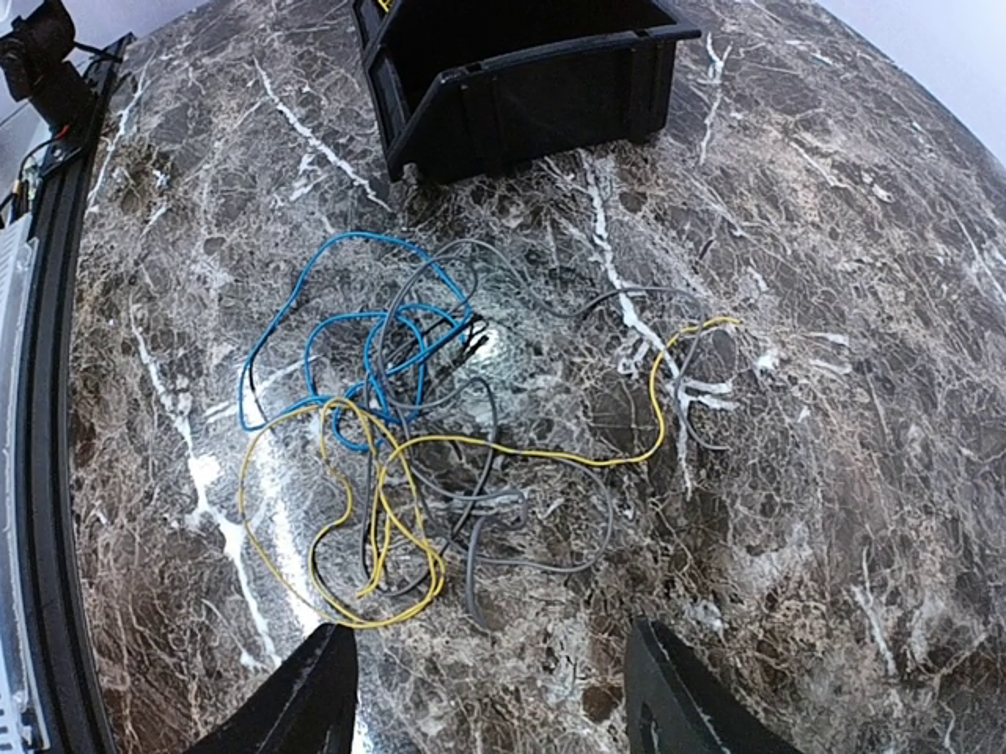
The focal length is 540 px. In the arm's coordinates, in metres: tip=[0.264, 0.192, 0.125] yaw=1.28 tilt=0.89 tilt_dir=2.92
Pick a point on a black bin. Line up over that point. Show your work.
Black bin: pixel (483, 85)
Where the gripper would land: (517, 632)
Offset right in the image ≈ -0.005 m
Offset up in the image ≈ 0.234 m
Image right, in the arm's axes = (cos(yaw), sin(yaw)) = (cos(1.28), sin(1.28)) = (0.287, 0.958)
Image up, in the arm's axes = (-sin(yaw), cos(yaw)) = (-0.958, 0.287)
Move = offset right × image right + offset up × image up = -0.005 × (0.287, 0.958) + 0.234 × (-0.958, 0.287) = (-0.226, 0.062) m
Goal = tip + move = (0.264, 0.192) + (-0.226, 0.062) = (0.038, 0.254) m
Distance to move = √((-0.226)² + 0.062²) = 0.234 m
Lined up already (within 0.02 m)? 0.234 ≥ 0.02, so no
